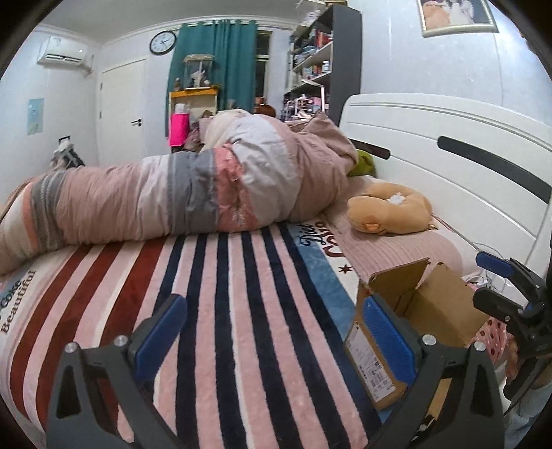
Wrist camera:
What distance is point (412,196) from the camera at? 0.627 m
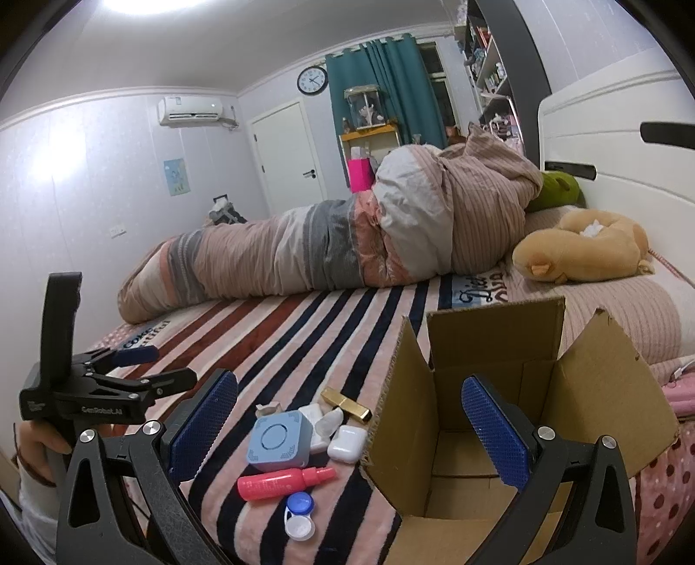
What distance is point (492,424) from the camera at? 0.082 m
